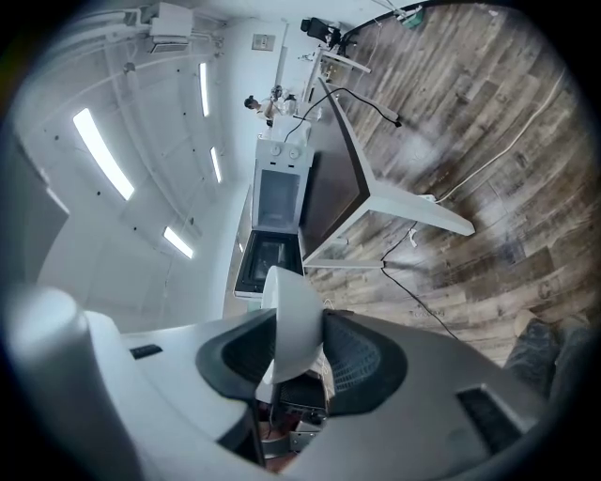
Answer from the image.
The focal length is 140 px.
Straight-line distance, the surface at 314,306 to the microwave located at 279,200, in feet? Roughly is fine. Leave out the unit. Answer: 2
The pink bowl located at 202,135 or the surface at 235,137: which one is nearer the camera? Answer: Pink bowl not found.
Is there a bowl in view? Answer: Yes.
